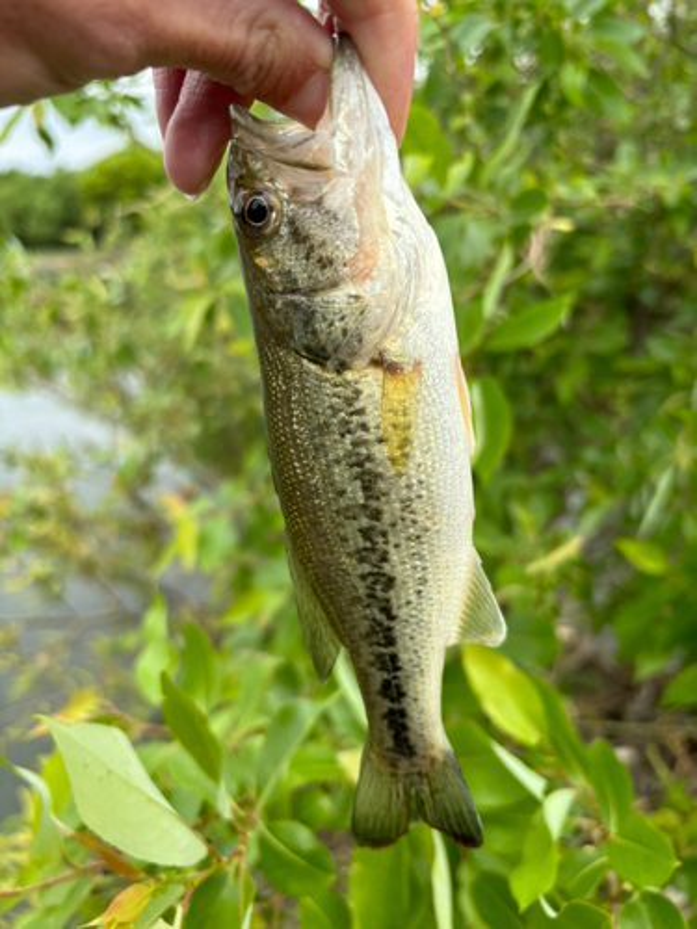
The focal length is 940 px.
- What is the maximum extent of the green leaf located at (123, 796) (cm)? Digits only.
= 6.0
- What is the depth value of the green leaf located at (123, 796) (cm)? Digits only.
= 28.8
